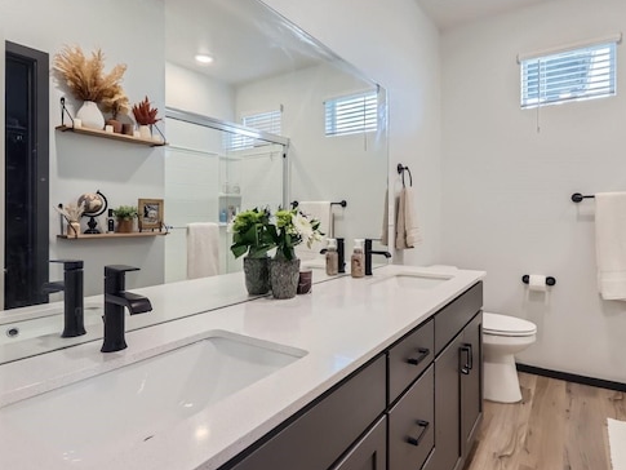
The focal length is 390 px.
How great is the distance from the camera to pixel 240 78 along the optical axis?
1.35 m

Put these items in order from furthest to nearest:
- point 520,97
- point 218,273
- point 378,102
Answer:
point 520,97 → point 378,102 → point 218,273

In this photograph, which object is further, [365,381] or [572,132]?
[572,132]

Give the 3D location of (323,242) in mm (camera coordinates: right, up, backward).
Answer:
(52, -30, -1767)

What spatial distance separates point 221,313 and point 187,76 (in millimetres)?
709

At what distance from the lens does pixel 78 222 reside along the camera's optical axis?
946 mm

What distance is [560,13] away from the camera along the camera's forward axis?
2.49 metres

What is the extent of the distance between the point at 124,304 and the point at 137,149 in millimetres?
443

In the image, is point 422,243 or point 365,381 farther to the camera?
point 422,243

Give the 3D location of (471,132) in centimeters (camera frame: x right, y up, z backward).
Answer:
(123, 79, -288)

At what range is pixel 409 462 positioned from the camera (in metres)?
1.06

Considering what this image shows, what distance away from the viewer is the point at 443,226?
3050 mm

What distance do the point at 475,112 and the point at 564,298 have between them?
4.86 feet

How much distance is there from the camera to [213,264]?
1.31 meters

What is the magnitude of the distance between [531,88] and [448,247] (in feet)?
4.27

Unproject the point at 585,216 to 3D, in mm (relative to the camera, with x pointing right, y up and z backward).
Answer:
(1824, 126, -2458)

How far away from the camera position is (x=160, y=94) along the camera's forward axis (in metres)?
1.09

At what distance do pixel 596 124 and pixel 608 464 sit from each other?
197 centimetres

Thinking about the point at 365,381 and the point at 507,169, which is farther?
the point at 507,169

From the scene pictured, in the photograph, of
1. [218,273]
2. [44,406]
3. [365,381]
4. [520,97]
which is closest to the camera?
[44,406]

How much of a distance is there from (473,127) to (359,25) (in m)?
1.35

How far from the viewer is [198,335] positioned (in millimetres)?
993

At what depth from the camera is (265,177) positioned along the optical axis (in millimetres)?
1473
